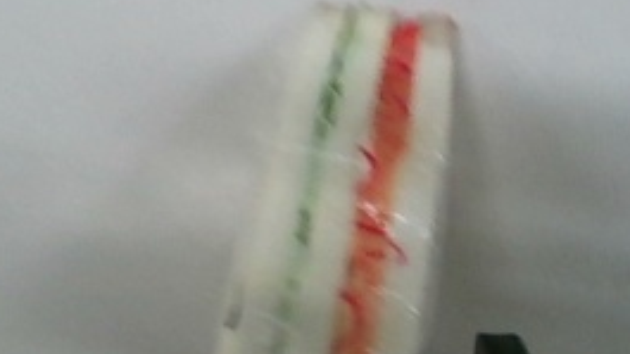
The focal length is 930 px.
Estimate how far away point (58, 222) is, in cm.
33.7
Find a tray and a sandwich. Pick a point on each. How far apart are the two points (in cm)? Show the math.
Tray: pixel (58, 65), depth: about 32.8 cm
Sandwich: pixel (341, 253), depth: about 25.7 cm
Gap across the image: about 10.8 cm
Depth gap = 32.8 - 25.7 = 7.1 cm
Total distance = sqrt(gap across the image^2 + depth gap^2) = sqrt(10.8^2 + 7.1^2) = 12.9 cm
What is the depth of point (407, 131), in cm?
28.2
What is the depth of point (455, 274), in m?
0.324
